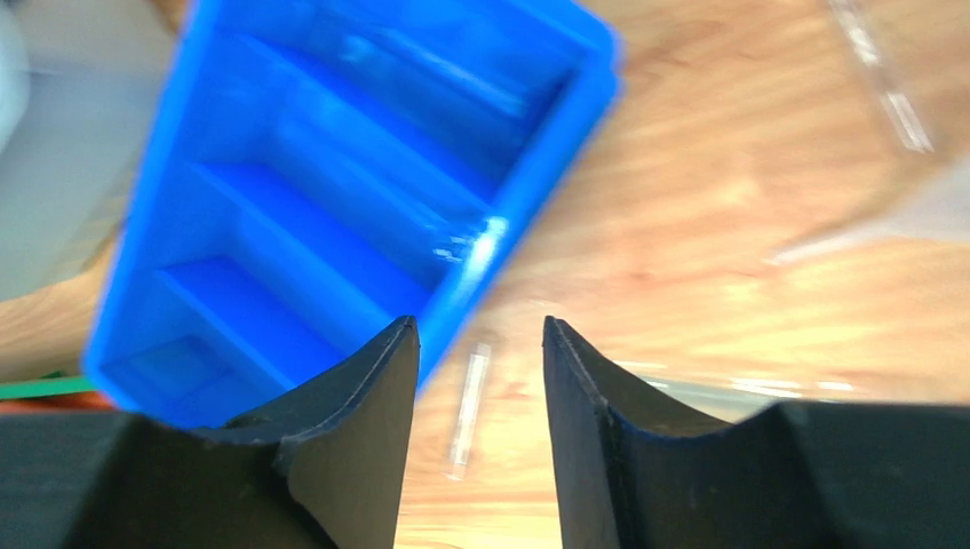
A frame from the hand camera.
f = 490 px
Ignoring sideways offset, the blue divided bin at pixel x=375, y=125 is ahead of the fingertips along the approach axis by 14.1 cm.
Compared with the fingertips, the blue divided bin sits off to the side by 4.9 cm to the left.
